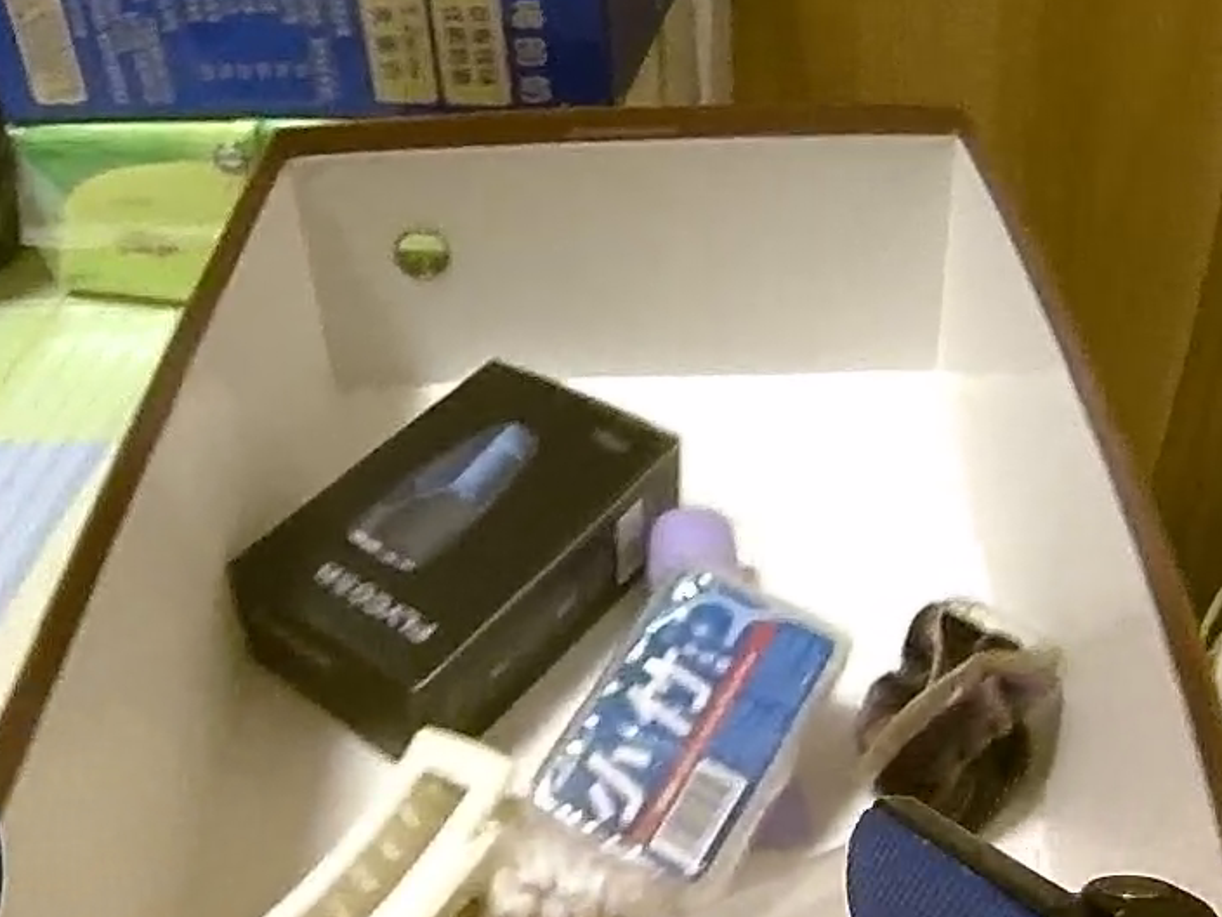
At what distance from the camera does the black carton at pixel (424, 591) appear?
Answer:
37.5 cm
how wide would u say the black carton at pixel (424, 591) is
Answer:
8.8 cm
